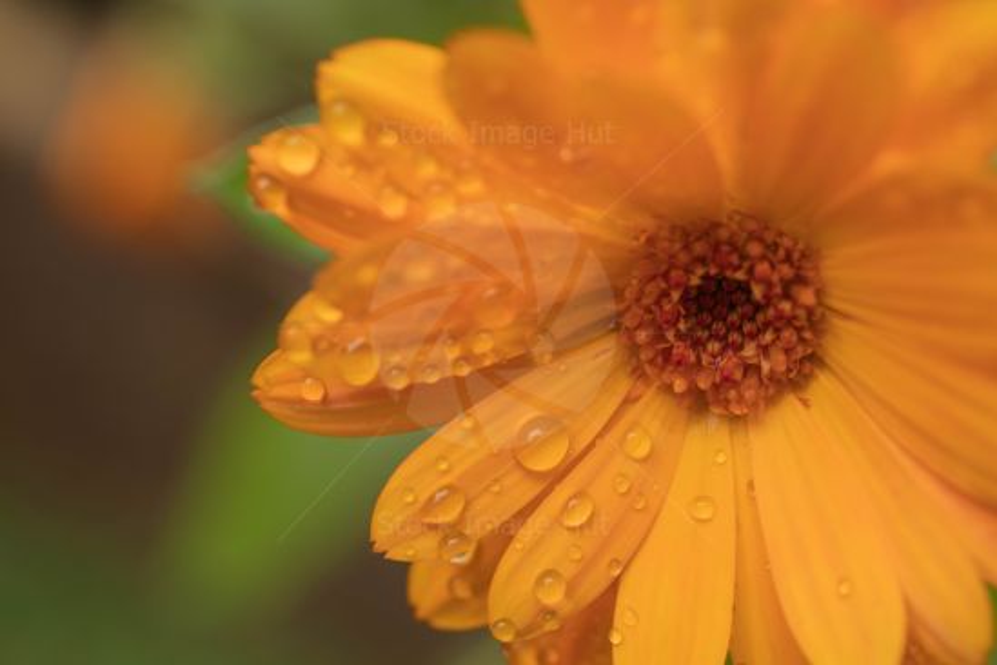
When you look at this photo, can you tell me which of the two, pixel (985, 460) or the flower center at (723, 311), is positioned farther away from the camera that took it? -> flower center at (723, 311)
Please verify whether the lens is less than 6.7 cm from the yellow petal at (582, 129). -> No
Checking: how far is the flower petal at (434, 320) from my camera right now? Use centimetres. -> 12.4
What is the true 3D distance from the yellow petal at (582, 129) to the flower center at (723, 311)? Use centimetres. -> 3.3
